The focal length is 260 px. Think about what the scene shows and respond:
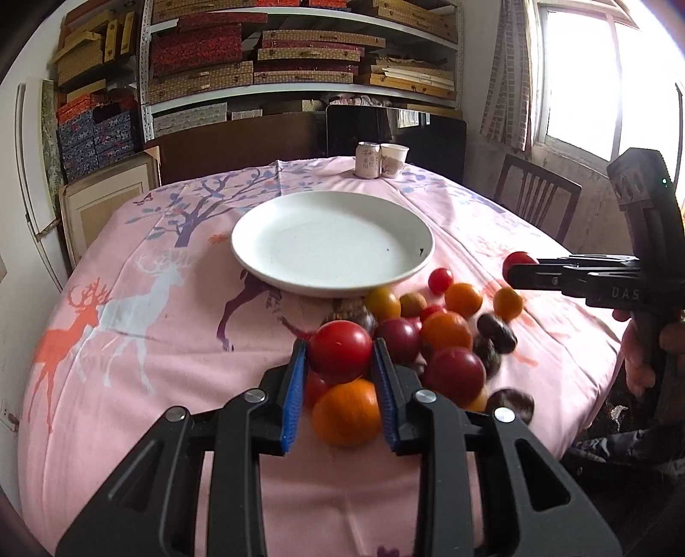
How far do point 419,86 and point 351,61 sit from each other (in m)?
0.443

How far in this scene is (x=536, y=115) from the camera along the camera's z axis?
1012mm

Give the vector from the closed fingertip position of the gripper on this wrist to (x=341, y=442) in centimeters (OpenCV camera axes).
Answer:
(0.2, 5.9, 0.3)

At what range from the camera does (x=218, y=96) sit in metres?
0.945

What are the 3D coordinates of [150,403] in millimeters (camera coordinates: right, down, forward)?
(-153, 99, 157)

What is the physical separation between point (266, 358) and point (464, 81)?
2043 mm

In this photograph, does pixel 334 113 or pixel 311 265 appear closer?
pixel 311 265

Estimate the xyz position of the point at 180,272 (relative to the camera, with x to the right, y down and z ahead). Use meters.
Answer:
(-0.205, -0.012, 0.298)

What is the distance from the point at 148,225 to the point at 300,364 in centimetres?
50.2

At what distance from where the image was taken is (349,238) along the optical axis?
0.365m

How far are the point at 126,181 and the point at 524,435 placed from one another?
146.9cm

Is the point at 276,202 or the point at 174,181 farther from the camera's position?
the point at 174,181

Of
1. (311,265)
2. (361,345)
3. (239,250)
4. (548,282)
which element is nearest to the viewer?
(361,345)

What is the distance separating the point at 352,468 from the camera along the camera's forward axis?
0.443 feet

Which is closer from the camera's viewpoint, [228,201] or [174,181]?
[228,201]

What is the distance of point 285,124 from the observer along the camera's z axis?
3.733ft

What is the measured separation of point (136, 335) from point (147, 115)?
1.297 m

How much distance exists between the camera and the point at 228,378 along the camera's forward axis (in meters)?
0.190

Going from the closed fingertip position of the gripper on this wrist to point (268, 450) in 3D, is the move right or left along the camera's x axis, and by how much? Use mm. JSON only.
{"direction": "left", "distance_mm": 20}

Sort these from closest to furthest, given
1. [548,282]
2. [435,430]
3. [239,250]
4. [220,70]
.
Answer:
[435,430] → [548,282] → [239,250] → [220,70]

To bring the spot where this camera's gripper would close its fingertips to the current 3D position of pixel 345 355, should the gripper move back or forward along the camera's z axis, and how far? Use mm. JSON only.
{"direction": "back", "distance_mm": 25}

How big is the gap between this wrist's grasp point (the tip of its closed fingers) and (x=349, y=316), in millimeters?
54

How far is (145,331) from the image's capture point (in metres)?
0.219

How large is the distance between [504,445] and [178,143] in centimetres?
144.6

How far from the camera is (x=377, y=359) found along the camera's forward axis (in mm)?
102

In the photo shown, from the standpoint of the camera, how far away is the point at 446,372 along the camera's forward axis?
0.426ft

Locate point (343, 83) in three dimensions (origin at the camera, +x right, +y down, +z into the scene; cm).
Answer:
(2.5, -108.1, 114.2)
